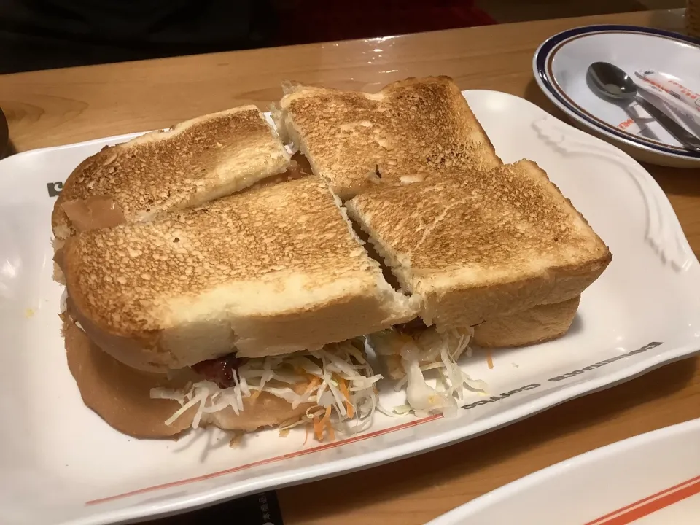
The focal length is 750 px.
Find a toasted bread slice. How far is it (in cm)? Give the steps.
Position in the image: (228, 281)
Endpoints: (68, 292), (380, 269)
Size in pixels = √((380 − 68)² + (292 − 269)²) = 313 px
Real size ≈ 9.5 cm
Distance = focal length × real size / size in pixels = 750 × 9.5 / 313 = 22.8 cm
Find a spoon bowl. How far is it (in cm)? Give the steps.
Position in the image: (611, 82)
Endpoints: (588, 68), (636, 95)
Size in pixels = √((636 − 588)² + (95 − 68)²) = 55 px
Real size ≈ 2.6 cm
Distance = focal length × real size / size in pixels = 750 × 2.6 / 55 = 35.5 cm
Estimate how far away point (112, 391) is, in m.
0.228
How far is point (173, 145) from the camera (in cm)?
27.3
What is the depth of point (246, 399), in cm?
22.8
